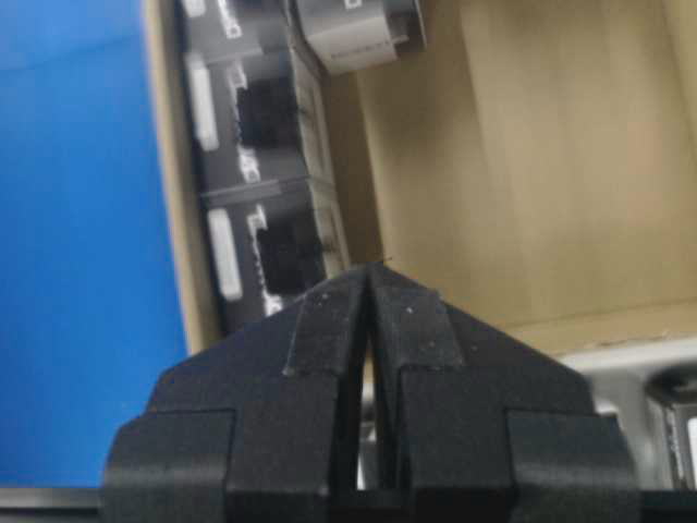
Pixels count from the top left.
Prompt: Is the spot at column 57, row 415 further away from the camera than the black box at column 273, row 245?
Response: Yes.

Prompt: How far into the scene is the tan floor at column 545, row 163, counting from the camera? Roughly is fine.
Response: 317 mm.

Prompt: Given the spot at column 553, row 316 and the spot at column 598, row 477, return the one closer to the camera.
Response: The spot at column 598, row 477.

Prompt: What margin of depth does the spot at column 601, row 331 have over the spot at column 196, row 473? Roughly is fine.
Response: 219 mm.

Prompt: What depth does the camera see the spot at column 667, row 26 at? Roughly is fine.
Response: 311 mm.

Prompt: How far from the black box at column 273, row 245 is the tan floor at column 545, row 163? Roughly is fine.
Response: 129 mm.

